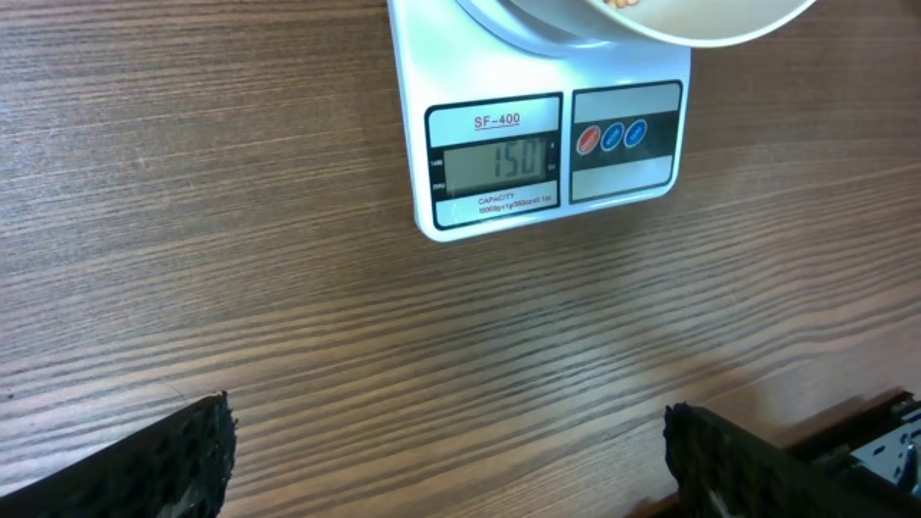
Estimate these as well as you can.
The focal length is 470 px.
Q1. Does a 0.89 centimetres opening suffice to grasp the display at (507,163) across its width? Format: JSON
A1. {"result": false}

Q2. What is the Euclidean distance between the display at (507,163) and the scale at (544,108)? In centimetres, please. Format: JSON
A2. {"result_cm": 3.0}

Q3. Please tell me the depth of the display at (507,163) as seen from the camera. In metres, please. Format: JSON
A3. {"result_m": 0.216}

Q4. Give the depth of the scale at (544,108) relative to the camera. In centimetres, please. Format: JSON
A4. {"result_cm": 21.3}

